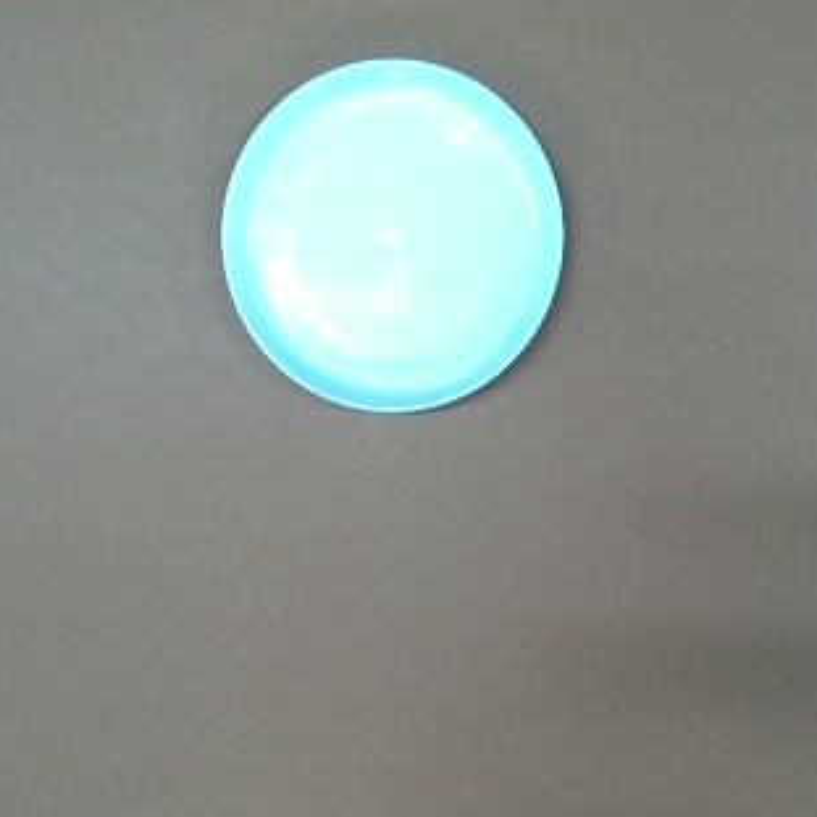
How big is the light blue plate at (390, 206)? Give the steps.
Physical span ~ 18.5 cm
Edge pixels: (392, 61), (392, 411)
Span in pixels = 411 - 61 = 350 px
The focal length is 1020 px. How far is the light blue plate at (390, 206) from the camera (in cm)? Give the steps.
Distance = focal length * physical span / span in pixels = 1020 * 18.5 / 350 = 53.9 cm
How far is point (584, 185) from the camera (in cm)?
55.6
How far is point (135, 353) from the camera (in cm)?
58.2
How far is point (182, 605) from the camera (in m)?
0.603
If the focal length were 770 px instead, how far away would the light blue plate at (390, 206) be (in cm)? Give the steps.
Distance = focal length * physical span / span in pixels = 770 * 18.5 / 350 = 40.7 cm
